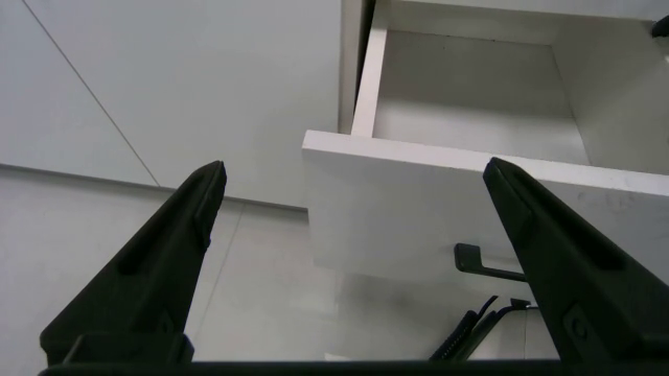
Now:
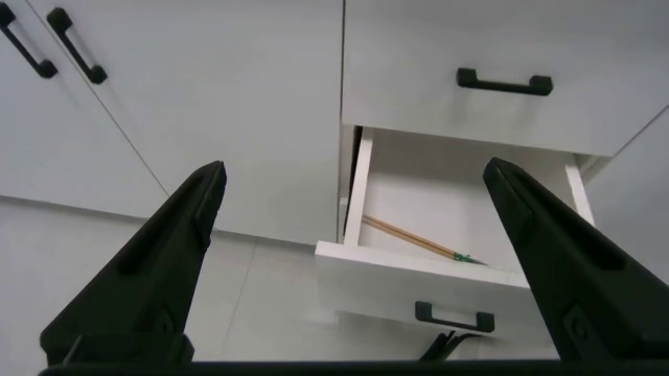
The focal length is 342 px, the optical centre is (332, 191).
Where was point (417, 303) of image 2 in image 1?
[458, 246]
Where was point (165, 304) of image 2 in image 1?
on the gripper
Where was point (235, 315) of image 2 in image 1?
[216, 293]
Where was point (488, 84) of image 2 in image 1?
out of view
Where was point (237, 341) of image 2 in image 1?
[218, 323]
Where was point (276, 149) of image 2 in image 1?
[254, 54]
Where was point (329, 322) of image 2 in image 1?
[330, 299]
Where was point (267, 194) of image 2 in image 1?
[247, 130]
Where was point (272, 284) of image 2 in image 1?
[260, 256]
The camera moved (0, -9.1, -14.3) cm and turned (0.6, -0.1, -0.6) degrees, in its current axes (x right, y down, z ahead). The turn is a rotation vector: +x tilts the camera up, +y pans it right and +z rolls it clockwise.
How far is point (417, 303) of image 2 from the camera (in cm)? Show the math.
Same point in image 1: (458, 246)
Lens distortion: small
Corrected for the turn = (458, 246) rotated by (-0.6, 0.1, 0.6) degrees = (458, 251)
Parallax in y = 251 − 303 = -52 px
Pixels from centre = 251 − 191 = 60 px
Depth = (focal length × move down − pixels from centre × move ahead) / parallax = (342 × (-9.1) − 60 × (-14.3)) / (-52) = (-3112.2 − (-858)) / (-52) = -2254.2 / (-52) = 43.3 cm
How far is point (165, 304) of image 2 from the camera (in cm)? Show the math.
Same point in image 1: it moves with the camera, so can't triangulate
Depth ≈ 8.1 cm
